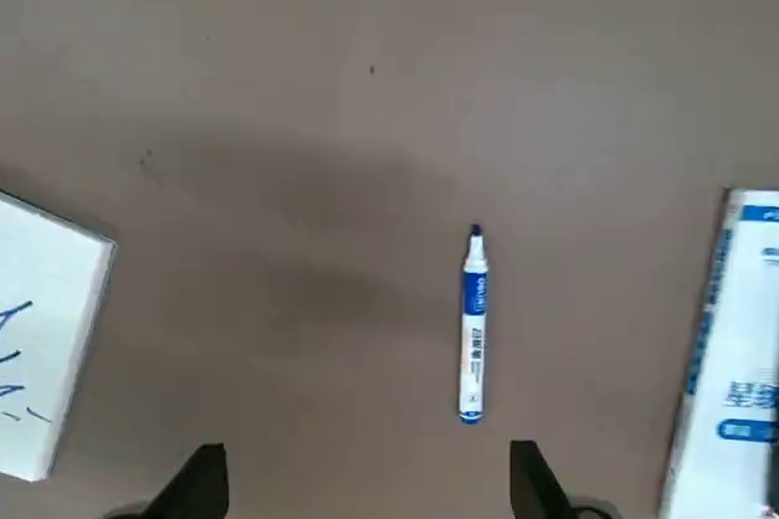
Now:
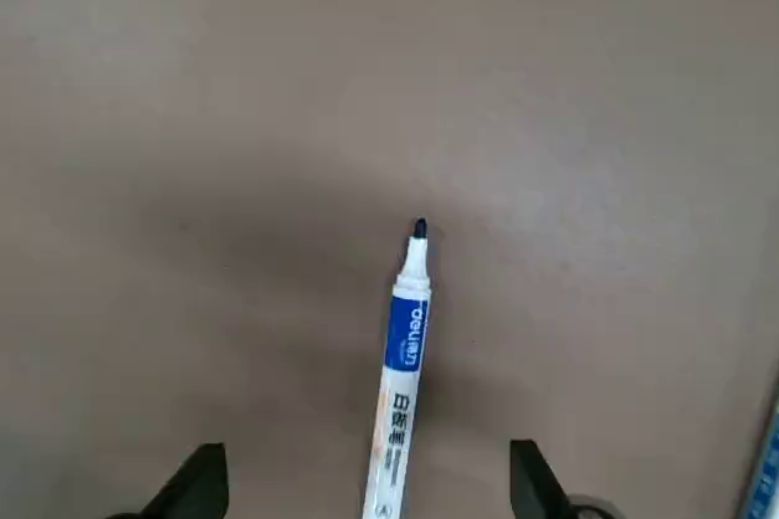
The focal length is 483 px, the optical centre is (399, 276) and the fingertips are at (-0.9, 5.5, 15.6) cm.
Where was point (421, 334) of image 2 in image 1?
[485, 293]
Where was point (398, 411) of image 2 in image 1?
[475, 339]
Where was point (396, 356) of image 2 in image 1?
[471, 307]
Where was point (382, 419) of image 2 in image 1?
[466, 345]
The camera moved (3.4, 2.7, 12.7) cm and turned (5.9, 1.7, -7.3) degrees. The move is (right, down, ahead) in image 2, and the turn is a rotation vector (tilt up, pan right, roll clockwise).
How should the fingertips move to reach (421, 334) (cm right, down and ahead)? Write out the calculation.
Match in image 1: (485, 293)
Lens distortion: small
Without the rotation = (485, 293) rotated by (-5.9, -1.7, 7.3) degrees = (465, 353)
Shift in x = 465 − 421 = 44 px
Pixels from centre = 465 − 399 = 66 px
Depth = (focal length × move right − pixels from centre × move ahead) / shift = (483 × 3.4 − 66 × 12.7) / 44 = (1642.2 − 838.2) / 44 = 804 / 44 = 18.3 cm
Right of the camera = (x − centre x) × depth / focal length = (421 − 399) × 18.3 / 483 = 0.8 cm
Down from the camera = (y − centre y) × depth / focal length = (334 − 276) × 18.3 / 483 = 2.2 cm
From the fingertips = (right, down, depth) − fingertips = (0.8, 2.2, 18.3) − (-0.9, 5.5, 15.6) = (1.7, -3.3, 2.7) cm
Would the fingertips close on that exact spot? no
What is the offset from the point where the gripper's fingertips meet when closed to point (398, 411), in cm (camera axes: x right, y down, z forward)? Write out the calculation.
Match in image 1: (475, 339)
Lens distortion: small
Without the rotation = (475, 339) rotated by (-5.9, -1.7, 7.3) degrees = (450, 398)
Shift in x = 450 − 398 = 52 px
Pixels from centre = 450 − 399 = 51 px
Depth = (focal length × move right − pixels from centre × move ahead) / shift = (483 × 3.4 − 51 × 12.7) / 52 = (1642.2 − 647.7) / 52 = 994.5 / 52 = 19.1 cm
Right of the camera = (x − centre x) × depth / focal length = (398 − 399) × 19.1 / 483 = 0.0 cm
Down from the camera = (y − centre y) × depth / focal length = (411 − 276) × 19.1 / 483 = 5.3 cm
From the fingertips = (right, down, depth) − fingertips = (0.0, 5.3, 19.1) − (-0.9, 5.5, 15.6) = (0.9, -0.2, 3.5) cm
Would the fingertips close on that exact spot? no
